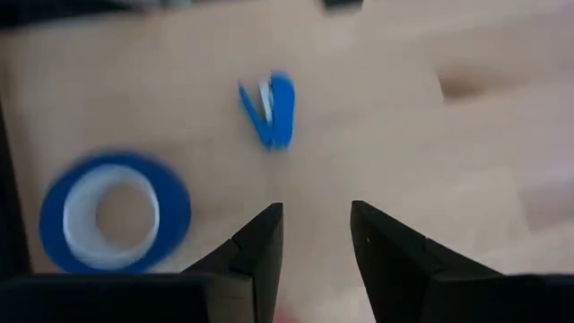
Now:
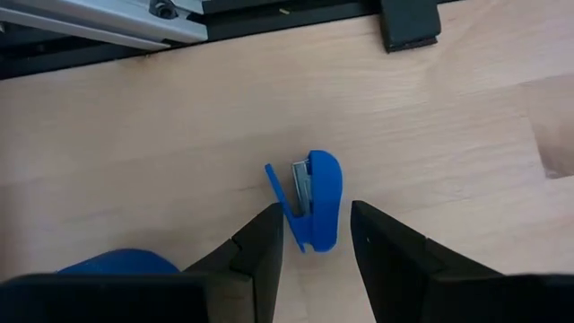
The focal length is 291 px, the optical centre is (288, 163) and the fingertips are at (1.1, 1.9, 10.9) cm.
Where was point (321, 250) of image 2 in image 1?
[281, 147]
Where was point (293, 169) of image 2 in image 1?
[259, 88]
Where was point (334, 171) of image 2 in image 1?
[289, 90]
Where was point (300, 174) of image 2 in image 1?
[265, 92]
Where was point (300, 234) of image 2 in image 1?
[265, 137]
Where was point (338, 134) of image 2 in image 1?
[292, 63]
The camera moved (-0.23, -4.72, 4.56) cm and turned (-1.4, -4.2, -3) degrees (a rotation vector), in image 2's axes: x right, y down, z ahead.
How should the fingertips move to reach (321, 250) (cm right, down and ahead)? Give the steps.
Same point in image 1: (281, 147)
Lens distortion: small
Without the rotation = (281, 147) rotated by (1.4, 4.2, 3) degrees = (303, 140)
Shift in y = 140 - 250 = -110 px
Pixels from centre = 140 - 163 = -23 px
Depth = (focal length · move down - pixels from centre · move ahead) / shift = (291 · (-4.72) - (-23) · 4.56) / (-110) = (-1373.52 - (-104.88)) / (-110) = -1268.64 / (-110) = 11.5 cm
Right of the camera = (x - centre x) · depth / focal length = (321 - 288) · 11.5 / 291 = 1.3 cm
Down from the camera = (y - centre y) · depth / focal length = (250 - 163) · 11.5 / 291 = 3.4 cm
Offset = (right, down, depth) - fingertips = (1.3, 3.4, 11.5) - (1.1, 1.9, 10.9) = (0.2, 1.5, 0.6) cm
Is that point where the fingertips would close? maybe
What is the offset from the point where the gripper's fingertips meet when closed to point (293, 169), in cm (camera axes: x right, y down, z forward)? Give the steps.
Same point in image 1: (259, 88)
Lens distortion: small
Without the rotation = (259, 88) rotated by (1.4, 4.2, 3) degrees = (284, 80)
Shift in y = 80 - 169 = -89 px
Pixels from centre = 80 - 163 = -83 px
Depth = (focal length · move down - pixels from centre · move ahead) / shift = (291 · (-4.72) - (-83) · 4.56) / (-89) = (-1373.52 - (-378.48)) / (-89) = -995.04 / (-89) = 11.2 cm
Right of the camera = (x - centre x) · depth / focal length = (293 - 288) · 11.2 / 291 = 0.2 cm
Down from the camera = (y - centre y) · depth / focal length = (169 - 163) · 11.2 / 291 = 0.2 cm
Offset = (right, down, depth) - fingertips = (0.2, 0.2, 11.2) - (1.1, 1.9, 10.9) = (-0.9, -1.7, 0.3) cm
Is that point where the fingertips would close? maybe
